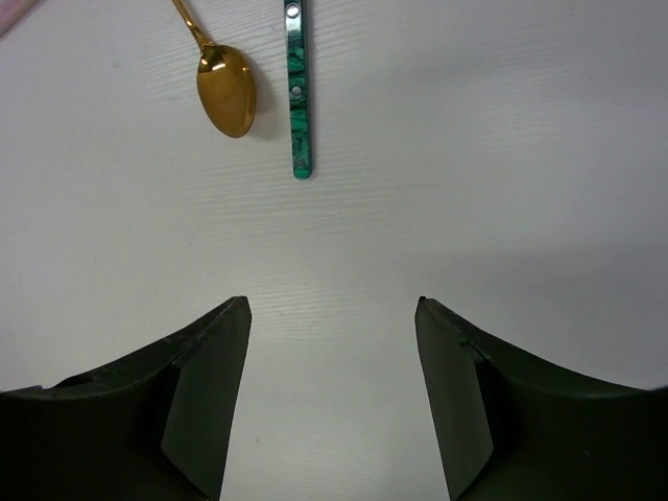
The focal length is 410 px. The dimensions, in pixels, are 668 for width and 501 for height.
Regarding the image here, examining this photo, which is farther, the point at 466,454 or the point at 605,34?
the point at 605,34

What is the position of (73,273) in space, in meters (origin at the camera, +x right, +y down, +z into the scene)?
(-0.237, 0.023, 0.376)

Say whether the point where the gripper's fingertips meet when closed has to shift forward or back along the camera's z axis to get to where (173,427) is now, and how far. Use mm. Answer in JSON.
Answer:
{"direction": "back", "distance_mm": 67}

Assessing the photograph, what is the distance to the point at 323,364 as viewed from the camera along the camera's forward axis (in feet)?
1.100

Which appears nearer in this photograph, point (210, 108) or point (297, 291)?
point (210, 108)

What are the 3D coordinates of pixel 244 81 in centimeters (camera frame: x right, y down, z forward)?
(-5.4, -10.6, 26.0)

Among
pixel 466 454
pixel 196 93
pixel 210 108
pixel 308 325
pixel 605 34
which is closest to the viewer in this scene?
pixel 466 454

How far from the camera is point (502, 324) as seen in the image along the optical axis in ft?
0.933

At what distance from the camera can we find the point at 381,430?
340 mm

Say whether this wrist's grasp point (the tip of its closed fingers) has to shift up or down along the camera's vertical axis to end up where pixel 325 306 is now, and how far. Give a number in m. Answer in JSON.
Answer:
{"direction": "down", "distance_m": 0.024}

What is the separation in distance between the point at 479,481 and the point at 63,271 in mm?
407

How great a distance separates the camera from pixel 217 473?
112mm

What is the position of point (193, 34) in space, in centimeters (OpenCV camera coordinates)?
(-9.1, -14.2, 27.1)

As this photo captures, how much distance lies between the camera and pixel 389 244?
0.288 metres

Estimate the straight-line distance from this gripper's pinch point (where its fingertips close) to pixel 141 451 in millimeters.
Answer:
87

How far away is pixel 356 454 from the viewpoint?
0.356 metres

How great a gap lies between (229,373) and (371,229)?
0.182 meters

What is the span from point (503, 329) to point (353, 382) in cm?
12.4

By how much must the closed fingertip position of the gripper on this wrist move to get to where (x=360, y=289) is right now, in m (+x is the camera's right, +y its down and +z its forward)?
(0.022, 0.009, 0.156)

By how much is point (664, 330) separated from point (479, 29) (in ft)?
0.717

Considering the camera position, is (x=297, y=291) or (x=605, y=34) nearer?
(x=605, y=34)

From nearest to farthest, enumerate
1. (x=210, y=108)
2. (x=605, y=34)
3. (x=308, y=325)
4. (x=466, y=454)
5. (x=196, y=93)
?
1. (x=466, y=454)
2. (x=605, y=34)
3. (x=210, y=108)
4. (x=196, y=93)
5. (x=308, y=325)

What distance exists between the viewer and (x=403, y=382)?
0.320 meters

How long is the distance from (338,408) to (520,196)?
0.220 m

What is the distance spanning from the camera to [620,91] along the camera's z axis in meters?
0.225

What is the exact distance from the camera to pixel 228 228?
318 mm

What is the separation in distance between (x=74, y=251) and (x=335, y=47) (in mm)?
288
